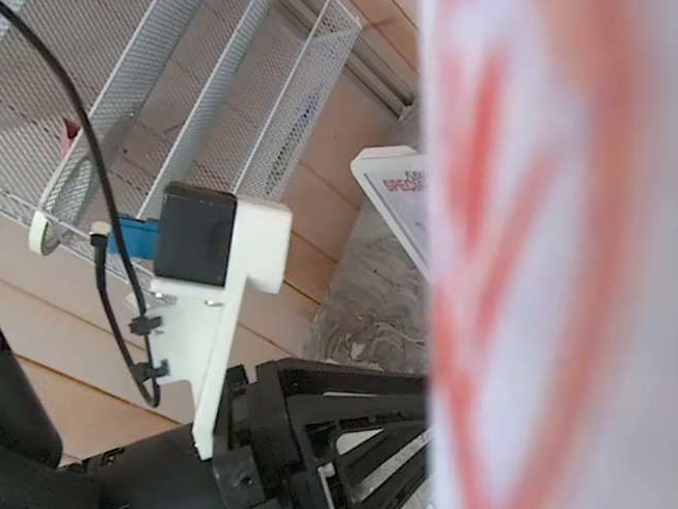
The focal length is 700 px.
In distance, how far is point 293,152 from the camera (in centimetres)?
75.2

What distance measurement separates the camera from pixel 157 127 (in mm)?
717

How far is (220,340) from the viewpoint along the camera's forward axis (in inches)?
10.51

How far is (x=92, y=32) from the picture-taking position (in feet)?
2.30

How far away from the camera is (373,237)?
819mm
